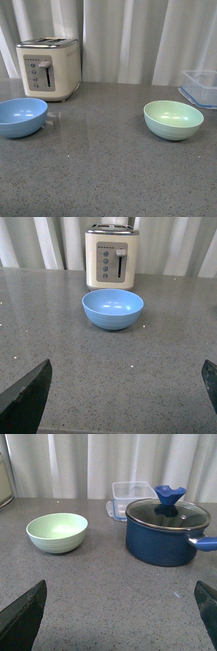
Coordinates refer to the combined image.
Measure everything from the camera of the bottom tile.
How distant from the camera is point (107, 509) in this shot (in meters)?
0.620

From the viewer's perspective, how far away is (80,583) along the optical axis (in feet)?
1.044

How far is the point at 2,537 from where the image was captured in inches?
18.08

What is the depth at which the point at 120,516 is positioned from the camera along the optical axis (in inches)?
21.82

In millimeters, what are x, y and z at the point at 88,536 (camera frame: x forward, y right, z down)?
(468, -51, -15)

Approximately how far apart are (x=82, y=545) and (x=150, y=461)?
0.437 metres

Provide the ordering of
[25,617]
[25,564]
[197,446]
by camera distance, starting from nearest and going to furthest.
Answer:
[25,617] → [25,564] → [197,446]

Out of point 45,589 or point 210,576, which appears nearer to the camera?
point 45,589

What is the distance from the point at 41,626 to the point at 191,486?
2.397ft

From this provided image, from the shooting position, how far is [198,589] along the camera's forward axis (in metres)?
0.099

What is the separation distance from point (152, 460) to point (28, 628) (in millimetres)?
702

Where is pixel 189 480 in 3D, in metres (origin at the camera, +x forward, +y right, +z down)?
(0.719, 0.320, -0.243)

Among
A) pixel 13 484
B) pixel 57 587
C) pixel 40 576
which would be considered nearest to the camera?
pixel 57 587

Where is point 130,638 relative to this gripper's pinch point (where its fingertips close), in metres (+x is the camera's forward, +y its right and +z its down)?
(0.133, 0.024, 0.101)

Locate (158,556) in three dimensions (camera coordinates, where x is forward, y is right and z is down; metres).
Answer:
(0.350, 0.097, 0.027)

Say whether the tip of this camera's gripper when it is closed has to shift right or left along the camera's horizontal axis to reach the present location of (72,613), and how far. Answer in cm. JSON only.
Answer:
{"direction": "left", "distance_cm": 5.8}

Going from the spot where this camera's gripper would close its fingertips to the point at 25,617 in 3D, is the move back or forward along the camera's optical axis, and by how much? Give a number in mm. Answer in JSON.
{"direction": "back", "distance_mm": 27}

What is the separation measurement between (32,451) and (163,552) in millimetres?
641

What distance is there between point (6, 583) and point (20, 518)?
0.306 metres

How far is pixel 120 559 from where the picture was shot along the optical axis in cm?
38.1

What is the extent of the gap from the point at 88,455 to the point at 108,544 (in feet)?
1.338

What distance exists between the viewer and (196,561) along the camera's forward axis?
382 mm

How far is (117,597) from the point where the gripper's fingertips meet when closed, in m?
0.203

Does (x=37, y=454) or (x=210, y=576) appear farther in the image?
(x=37, y=454)

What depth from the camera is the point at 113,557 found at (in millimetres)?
389

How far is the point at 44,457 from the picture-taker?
0.692 metres

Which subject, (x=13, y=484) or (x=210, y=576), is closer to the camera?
(x=210, y=576)
